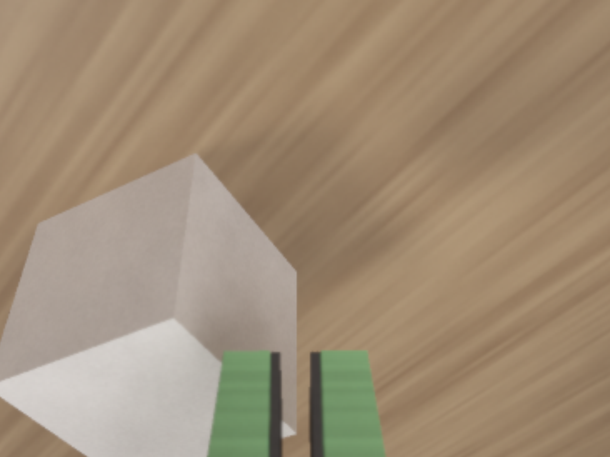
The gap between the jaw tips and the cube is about 27 millimetres.
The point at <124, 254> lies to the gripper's left.
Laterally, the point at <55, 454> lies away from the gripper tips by 71 millimetres to the left.
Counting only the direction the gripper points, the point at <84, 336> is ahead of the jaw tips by 12 millimetres.
